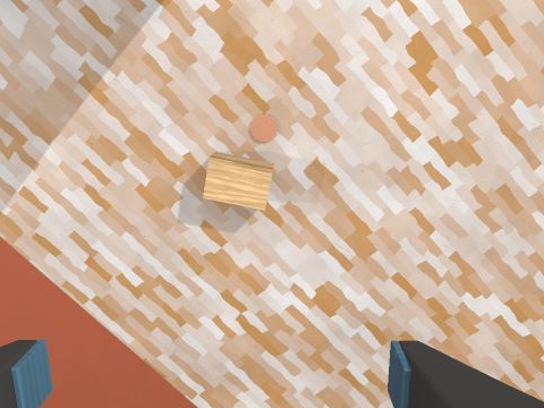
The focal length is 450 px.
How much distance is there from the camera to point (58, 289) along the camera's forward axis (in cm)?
110.4

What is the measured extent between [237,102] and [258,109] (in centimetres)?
1.8

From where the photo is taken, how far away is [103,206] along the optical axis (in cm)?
38.1

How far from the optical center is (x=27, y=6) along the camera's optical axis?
0.341m

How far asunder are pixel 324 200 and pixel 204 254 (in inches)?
4.49

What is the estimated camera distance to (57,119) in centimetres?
36.3

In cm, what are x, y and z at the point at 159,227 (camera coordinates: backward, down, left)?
(-38.4, 2.0, 9.6)

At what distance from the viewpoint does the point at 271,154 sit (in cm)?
36.4

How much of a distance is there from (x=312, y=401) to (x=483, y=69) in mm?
328

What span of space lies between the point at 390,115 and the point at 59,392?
47.09 inches

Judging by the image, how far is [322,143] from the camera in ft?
1.183

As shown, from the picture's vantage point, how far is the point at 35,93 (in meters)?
0.358

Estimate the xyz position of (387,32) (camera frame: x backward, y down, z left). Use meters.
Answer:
(-0.337, -0.130, -0.087)

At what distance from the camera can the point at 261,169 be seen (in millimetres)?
339
